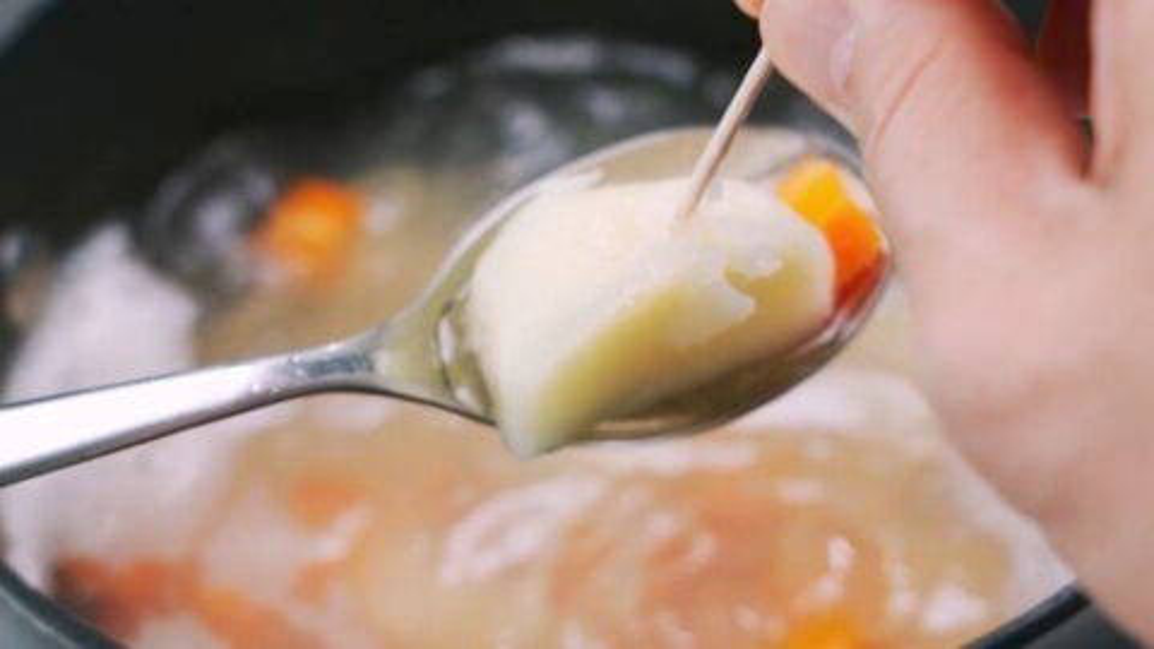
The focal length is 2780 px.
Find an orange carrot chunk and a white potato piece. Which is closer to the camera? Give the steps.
Orange carrot chunk: pixel (833, 217), depth ≈ 34.3 cm
White potato piece: pixel (635, 301), depth ≈ 31.1 cm
Comparison: 31.1 < 34.3
Closer: white potato piece
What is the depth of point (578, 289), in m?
0.314
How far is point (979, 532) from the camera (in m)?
0.363
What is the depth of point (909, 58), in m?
0.259
